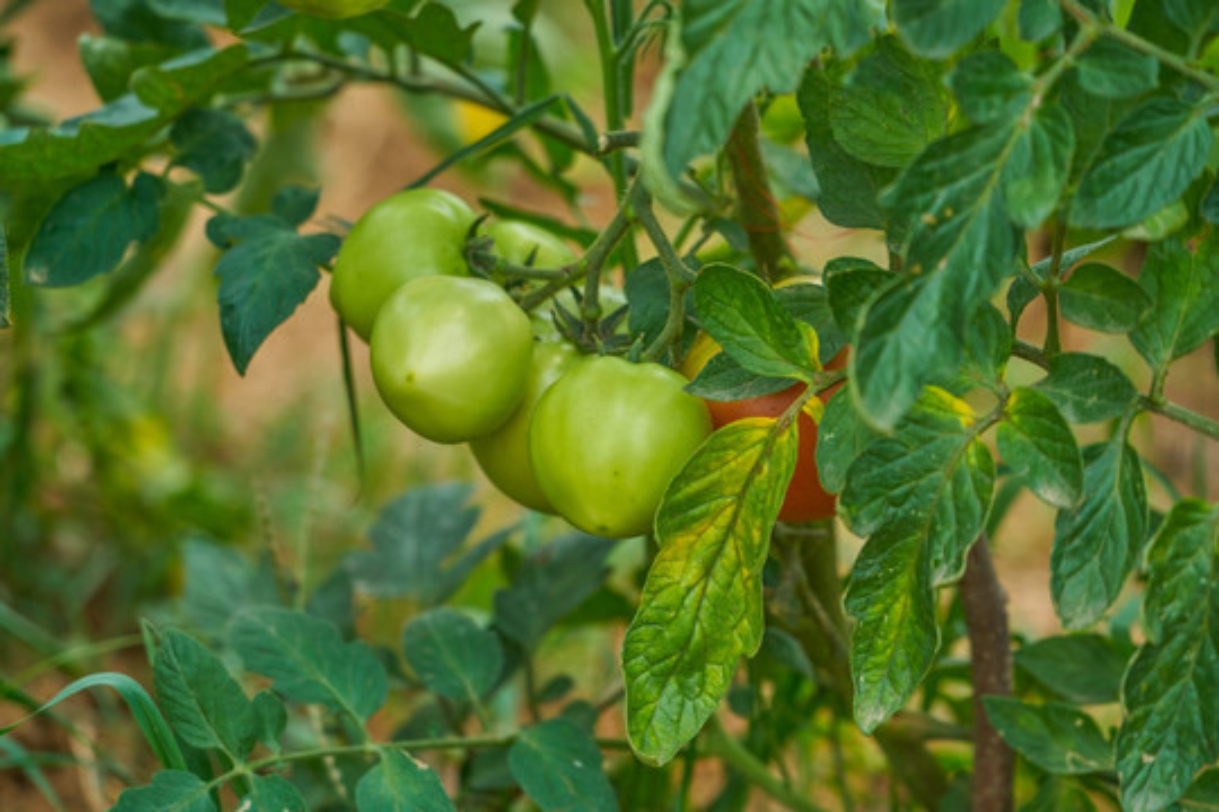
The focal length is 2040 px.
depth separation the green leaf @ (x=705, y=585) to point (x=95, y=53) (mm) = 262
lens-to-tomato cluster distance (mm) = 745
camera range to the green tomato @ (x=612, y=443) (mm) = 713
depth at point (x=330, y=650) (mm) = 866
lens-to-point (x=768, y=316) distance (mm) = 684
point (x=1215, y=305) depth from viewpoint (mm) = 677
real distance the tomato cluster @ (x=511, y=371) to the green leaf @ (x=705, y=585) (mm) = 116
